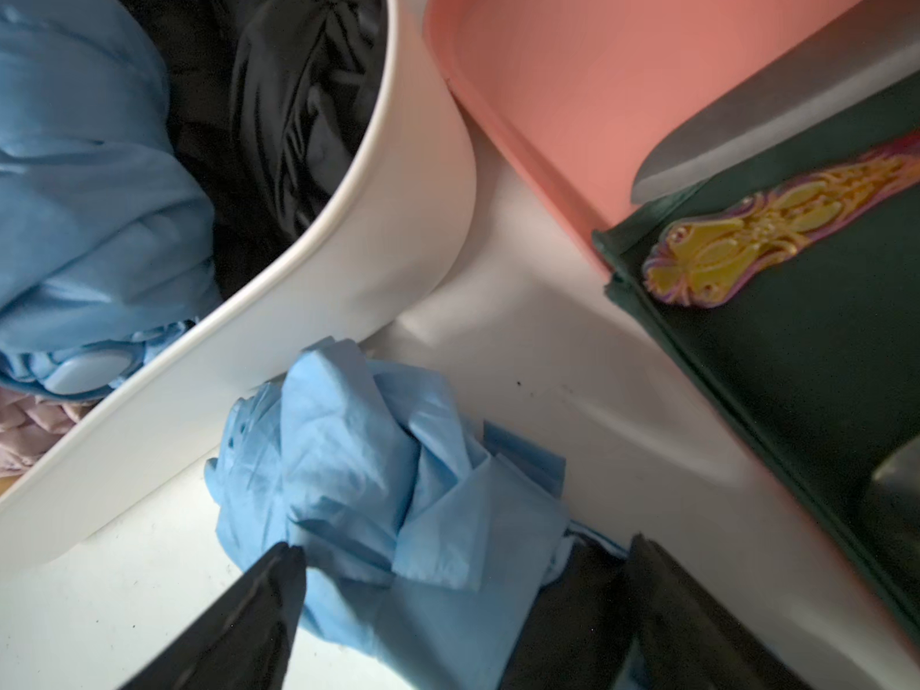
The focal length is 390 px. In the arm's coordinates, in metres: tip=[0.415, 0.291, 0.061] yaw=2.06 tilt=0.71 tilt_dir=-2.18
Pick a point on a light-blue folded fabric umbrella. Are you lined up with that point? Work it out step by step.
Light-blue folded fabric umbrella: pixel (383, 476)
Spot straight below the gripper: (462, 560)
Gap right in the picture ~ -0.009 m
Gap up in the picture ~ 0.022 m
Picture right, in the arm's axes = (cos(yaw), sin(yaw)) = (cos(2.06), sin(2.06)) = (-0.470, 0.883)
Picture up, in the arm's axes = (-sin(yaw), cos(yaw)) = (-0.883, -0.470)
Move = gap right * picture right + gap up * picture up = -0.009 * (-0.470, 0.883) + 0.022 * (-0.883, -0.470) = (-0.015, -0.018) m
Goal = tip + move = (0.415, 0.291) + (-0.015, -0.018) = (0.400, 0.273) m
Length of the move = sqrt((-0.015)**2 + (-0.018)**2) = 0.023 m
Lined up (within 0.02 m)? 0.023 >= 0.02, so no
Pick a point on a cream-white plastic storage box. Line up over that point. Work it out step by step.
Cream-white plastic storage box: pixel (395, 224)
Spot straight below the gripper: (462, 560)
Gap right in the picture ~ -0.015 m
Gap up in the picture ~ 0.080 m
Picture right, in the arm's axes = (cos(yaw), sin(yaw)) = (cos(2.06), sin(2.06)) = (-0.470, 0.883)
Picture up, in the arm's axes = (-sin(yaw), cos(yaw)) = (-0.883, -0.470)
Move = gap right * picture right + gap up * picture up = -0.015 * (-0.470, 0.883) + 0.080 * (-0.883, -0.470) = (-0.064, -0.051) m
Goal = tip + move = (0.415, 0.291) + (-0.064, -0.051) = (0.351, 0.240) m
Length of the move = sqrt((-0.064)**2 + (-0.051)**2) = 0.082 m
Lined up already (within 0.02 m)? 0.082 >= 0.02, so no
